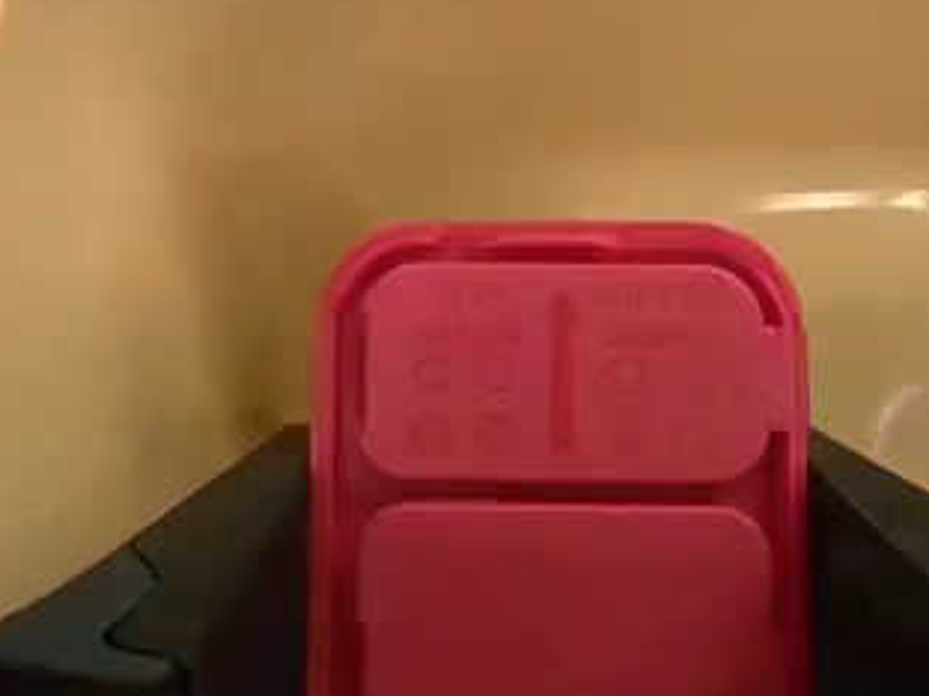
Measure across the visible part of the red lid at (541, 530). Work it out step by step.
True size: about 4.5 cm
Endpoints: (314, 530), (802, 530)
Size in pixels = 802 - 314 = 488 px
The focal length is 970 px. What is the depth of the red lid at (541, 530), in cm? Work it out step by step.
Depth = focal length * true size / size in pixels = 970 * 4.5 / 488 = 8.9 cm
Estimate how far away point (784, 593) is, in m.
0.088
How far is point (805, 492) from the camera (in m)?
0.089
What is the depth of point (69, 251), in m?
0.092
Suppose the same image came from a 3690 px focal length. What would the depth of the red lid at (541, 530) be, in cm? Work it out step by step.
Depth = focal length * true size / size in pixels = 3690 * 4.5 / 488 = 34.0 cm
